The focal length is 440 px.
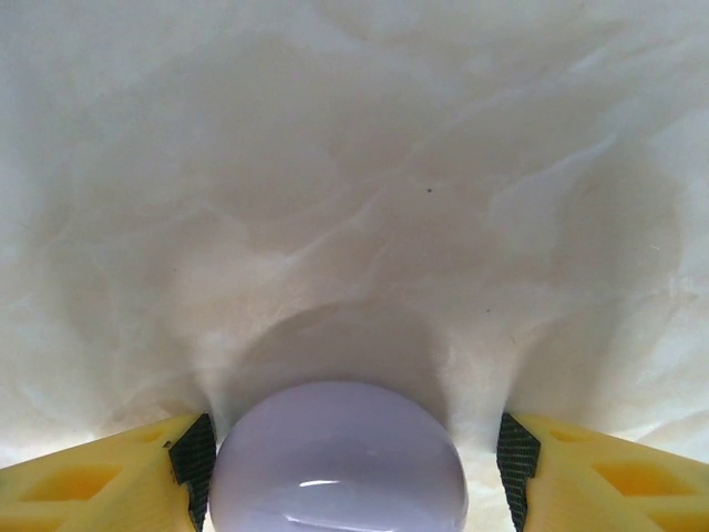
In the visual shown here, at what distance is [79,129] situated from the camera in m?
0.067

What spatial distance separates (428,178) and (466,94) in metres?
0.013

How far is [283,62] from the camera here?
0.062 metres

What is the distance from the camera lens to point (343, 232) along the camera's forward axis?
7.3cm

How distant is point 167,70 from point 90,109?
1.4 centimetres

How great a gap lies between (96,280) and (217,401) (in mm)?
33

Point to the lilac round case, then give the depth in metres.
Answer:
(338, 467), 0.074 metres

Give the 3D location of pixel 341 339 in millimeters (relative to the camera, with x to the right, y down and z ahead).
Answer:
(-2, 13, 83)

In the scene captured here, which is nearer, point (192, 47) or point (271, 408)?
point (192, 47)

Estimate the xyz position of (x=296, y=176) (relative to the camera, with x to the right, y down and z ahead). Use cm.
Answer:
(-0.9, -1.5, 6.9)

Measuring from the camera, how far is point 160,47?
2.42 inches

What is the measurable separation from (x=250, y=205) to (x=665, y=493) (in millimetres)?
78

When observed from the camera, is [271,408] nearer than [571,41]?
No

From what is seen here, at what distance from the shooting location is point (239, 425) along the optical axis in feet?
0.278

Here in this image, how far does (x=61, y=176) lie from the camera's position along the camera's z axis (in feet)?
0.229

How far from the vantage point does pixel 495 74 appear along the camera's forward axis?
0.062 metres

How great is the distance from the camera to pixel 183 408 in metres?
0.091
